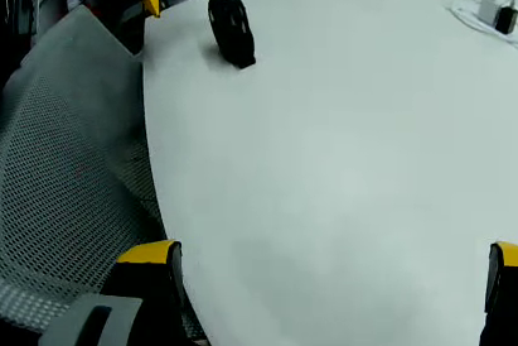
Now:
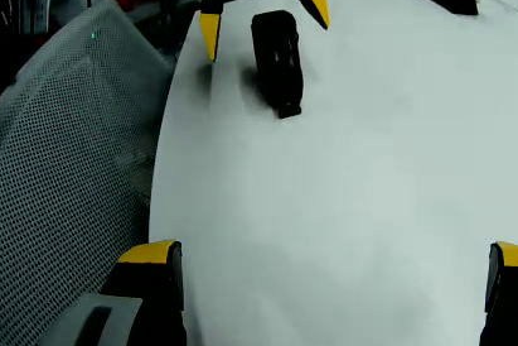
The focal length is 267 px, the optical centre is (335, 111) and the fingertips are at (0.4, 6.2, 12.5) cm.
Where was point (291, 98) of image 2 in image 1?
[246, 53]
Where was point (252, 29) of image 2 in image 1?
[209, 8]
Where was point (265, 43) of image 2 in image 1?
[221, 16]
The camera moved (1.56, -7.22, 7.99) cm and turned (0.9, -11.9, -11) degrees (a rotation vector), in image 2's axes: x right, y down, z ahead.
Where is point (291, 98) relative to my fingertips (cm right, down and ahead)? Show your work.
Same point in image 1: (246, 53)
Lens distortion: too large to triangulate
Depth ~ 27.5 cm
Right of the camera = (x - centre x) * depth / focal length = (291 - 335) * 27.5 / 267 = -4.5 cm
Down from the camera = (y - centre y) * depth / focal length = (98 - 111) * 27.5 / 267 = -1.3 cm
Offset = (right, down, depth) - fingertips = (-4.5, -1.3, 27.5) - (0.4, 6.2, 12.5) = (-4.9, -7.5, 15.0) cm
Between the fingers? no
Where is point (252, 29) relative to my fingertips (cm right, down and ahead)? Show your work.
Same point in image 1: (209, 8)
Lens distortion: too large to triangulate
Depth ~ 27.4 cm
Right of the camera ~ -9.0 cm
Down from the camera ~ -9.0 cm
Offset = (right, down, depth) - fingertips = (-9.0, -9.0, 27.4) - (0.4, 6.2, 12.5) = (-9.4, -15.2, 14.9) cm
Between the fingers? no
